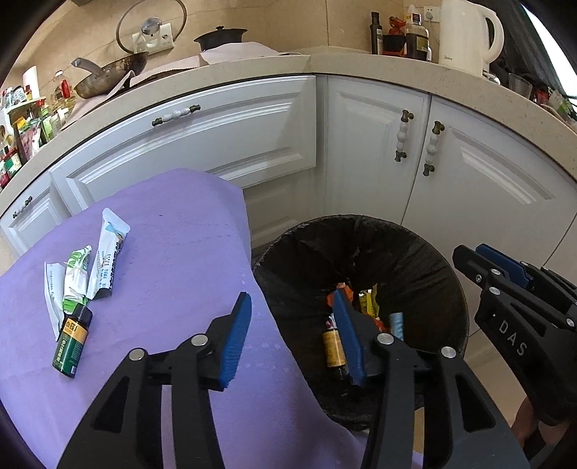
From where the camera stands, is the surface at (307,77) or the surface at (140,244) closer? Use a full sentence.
Between the surface at (307,77) and the surface at (140,244), the one closer to the camera is the surface at (140,244).

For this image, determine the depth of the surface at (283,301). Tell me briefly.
The depth at the surface at (283,301) is 0.279 m.

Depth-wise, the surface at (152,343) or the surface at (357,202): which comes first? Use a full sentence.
Checking the surface at (152,343) against the surface at (357,202), the one with less depth is the surface at (152,343).

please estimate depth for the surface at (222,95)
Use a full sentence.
By my estimate, the surface at (222,95) is 0.431 m from the camera.

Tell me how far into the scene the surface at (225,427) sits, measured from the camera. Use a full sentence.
The distance from the camera to the surface at (225,427) is 0.086 m.

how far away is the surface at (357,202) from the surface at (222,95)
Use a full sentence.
The surface at (222,95) and the surface at (357,202) are 0.490 m apart.

